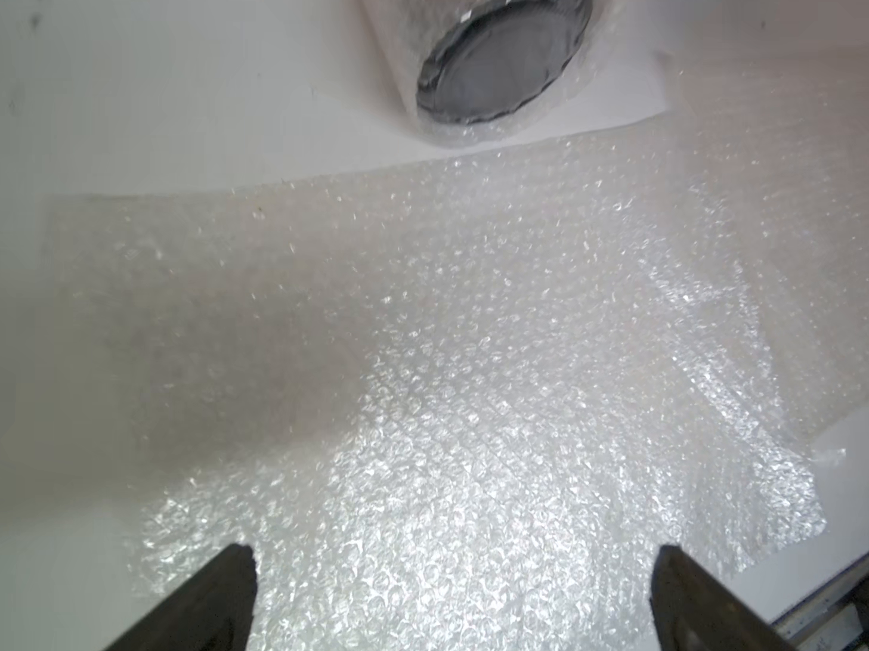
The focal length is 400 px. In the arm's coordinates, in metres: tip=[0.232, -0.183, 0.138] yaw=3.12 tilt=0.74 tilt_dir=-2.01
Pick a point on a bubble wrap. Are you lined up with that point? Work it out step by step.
Bubble wrap: pixel (457, 383)
Spot straight below the gripper: (372, 486)
Gap right in the picture ≈ 0.046 m
Gap up in the picture ≈ 0.051 m
Picture right, in the arm's axes = (cos(yaw), sin(yaw)) = (cos(3.12), sin(3.12)) = (-1.000, 0.022)
Picture up, in the arm's axes = (-sin(yaw), cos(yaw)) = (-0.022, -1.000)
Move = gap right * picture right + gap up * picture up = 0.046 * (-1.000, 0.022) + 0.051 * (-0.022, -1.000) = (-0.047, -0.050) m
Goal = tip + move = (0.232, -0.183) + (-0.047, -0.050) = (0.185, -0.233) m
Length of the move = sqrt((-0.047)^2 + (-0.050)^2) = 0.069 m
Lined up (within 0.02 m)? 0.069 >= 0.02, so no
